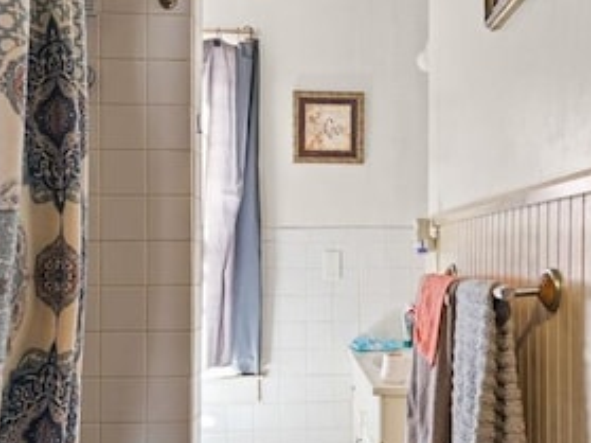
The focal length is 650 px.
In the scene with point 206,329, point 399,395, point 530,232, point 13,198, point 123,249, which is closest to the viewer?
point 13,198

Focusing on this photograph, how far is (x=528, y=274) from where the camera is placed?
1.15m

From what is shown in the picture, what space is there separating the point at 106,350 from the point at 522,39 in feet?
3.46

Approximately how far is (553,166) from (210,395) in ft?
7.47

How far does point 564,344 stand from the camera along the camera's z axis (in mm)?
985

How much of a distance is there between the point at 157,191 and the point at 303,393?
5.89 feet

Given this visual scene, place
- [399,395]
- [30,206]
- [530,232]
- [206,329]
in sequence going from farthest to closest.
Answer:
[206,329], [399,395], [530,232], [30,206]

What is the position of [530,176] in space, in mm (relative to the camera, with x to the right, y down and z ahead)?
(425, -79, 1143)

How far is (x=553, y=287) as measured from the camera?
1.01 m

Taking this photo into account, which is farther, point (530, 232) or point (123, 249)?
point (123, 249)

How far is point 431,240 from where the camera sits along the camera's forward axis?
6.73ft

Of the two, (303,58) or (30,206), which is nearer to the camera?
(30,206)

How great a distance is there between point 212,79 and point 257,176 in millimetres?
480

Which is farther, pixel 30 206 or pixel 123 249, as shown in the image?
pixel 123 249

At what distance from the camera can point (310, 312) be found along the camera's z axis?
2997 millimetres

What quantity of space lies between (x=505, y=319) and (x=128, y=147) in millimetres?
864

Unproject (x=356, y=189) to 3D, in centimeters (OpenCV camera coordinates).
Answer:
(30, -15, 304)

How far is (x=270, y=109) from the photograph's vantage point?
121 inches

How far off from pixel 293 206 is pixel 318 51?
0.74m

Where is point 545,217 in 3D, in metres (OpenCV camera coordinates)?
(0.42, -0.01, 1.06)

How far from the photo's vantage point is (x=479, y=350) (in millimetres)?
1103

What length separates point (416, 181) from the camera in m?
3.04

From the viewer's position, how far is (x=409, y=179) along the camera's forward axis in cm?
304
